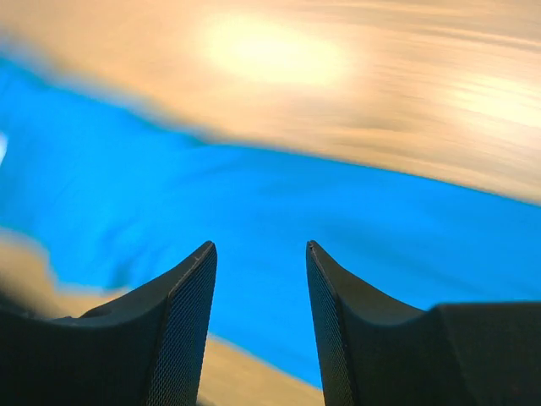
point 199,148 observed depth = 0.26 m
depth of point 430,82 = 0.20 m
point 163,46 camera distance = 0.26 m
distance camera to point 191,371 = 0.10 m
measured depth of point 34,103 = 0.32 m
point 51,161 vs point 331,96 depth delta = 0.10 m
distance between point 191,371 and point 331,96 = 0.19 m
